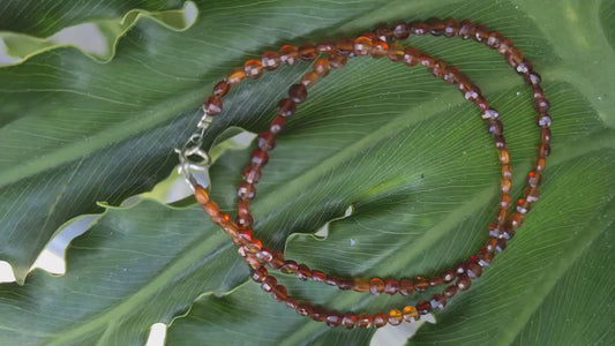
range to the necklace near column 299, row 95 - 25 cm
